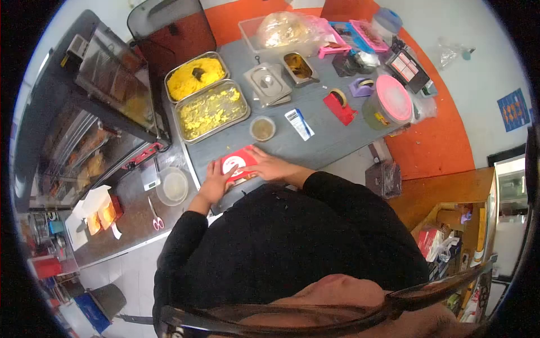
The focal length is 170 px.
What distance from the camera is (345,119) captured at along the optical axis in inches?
28.79

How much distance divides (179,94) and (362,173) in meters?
1.614

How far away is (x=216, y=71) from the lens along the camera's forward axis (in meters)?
0.668

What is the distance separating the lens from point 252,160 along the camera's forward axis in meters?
0.597

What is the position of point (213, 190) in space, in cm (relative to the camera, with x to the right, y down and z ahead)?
(-19.2, 7.9, 52.4)

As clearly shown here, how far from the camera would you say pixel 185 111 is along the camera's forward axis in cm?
67.2

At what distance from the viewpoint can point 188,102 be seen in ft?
2.156

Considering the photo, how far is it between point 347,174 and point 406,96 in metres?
1.010

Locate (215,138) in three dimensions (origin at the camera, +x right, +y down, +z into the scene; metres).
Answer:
(-0.245, -0.112, 0.688)

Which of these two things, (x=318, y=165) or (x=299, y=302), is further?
(x=318, y=165)

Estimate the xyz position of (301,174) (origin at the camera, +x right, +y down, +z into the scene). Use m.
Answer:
(0.091, 0.032, 0.580)

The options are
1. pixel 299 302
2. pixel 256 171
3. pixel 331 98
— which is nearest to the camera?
pixel 299 302

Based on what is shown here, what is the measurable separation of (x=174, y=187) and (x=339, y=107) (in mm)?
790

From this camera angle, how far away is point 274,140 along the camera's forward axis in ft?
2.254

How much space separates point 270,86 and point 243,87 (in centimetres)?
13.1

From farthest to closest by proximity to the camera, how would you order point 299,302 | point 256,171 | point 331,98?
point 331,98 → point 256,171 → point 299,302

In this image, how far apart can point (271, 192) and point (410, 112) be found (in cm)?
71.5

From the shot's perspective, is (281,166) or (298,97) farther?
(298,97)

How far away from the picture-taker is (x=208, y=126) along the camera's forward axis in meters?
0.676

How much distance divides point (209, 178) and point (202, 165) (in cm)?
17.0

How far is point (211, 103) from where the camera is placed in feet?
2.299

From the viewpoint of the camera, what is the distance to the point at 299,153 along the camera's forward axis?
0.698 metres

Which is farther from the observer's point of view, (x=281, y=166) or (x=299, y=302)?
(x=281, y=166)
